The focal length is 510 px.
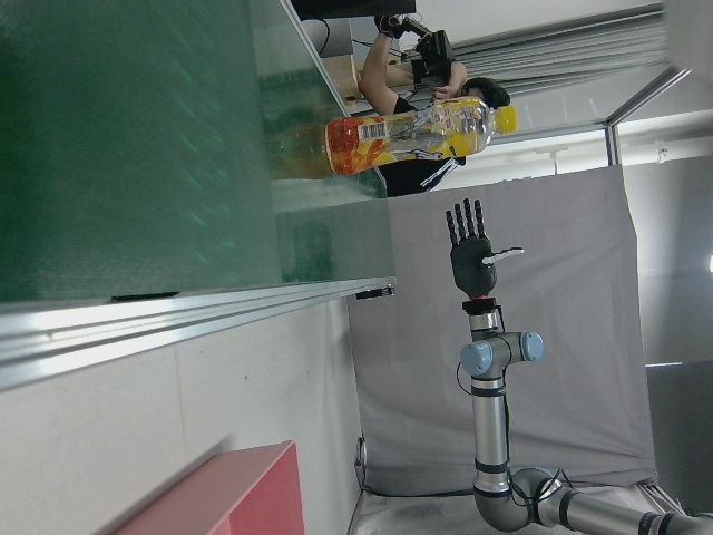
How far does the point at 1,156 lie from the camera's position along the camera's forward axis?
0.435ft

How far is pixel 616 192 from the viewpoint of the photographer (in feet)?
5.349

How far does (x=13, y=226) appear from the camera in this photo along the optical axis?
0.440 feet

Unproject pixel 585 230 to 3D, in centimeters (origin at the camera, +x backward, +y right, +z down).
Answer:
(-164.1, 72.6, -11.7)

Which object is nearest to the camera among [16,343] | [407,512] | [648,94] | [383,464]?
[16,343]

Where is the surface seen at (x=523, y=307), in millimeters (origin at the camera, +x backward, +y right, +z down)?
(-1666, 535, 130)

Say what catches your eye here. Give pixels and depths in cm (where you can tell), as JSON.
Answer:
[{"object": "bottle", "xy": [409, 136], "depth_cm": 60.8}, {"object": "person", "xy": [377, 78]}]

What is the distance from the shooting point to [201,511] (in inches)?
18.84

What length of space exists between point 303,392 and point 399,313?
0.681 metres

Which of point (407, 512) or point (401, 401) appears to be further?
point (401, 401)

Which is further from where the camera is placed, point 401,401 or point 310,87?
point 401,401

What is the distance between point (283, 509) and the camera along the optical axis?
2.197ft

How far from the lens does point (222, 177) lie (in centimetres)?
27.7

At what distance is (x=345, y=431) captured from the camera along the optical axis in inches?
58.98

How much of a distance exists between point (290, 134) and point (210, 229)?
0.682 feet

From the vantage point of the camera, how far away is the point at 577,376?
1.642 m

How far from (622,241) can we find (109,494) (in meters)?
1.603

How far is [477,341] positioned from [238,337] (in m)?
0.642
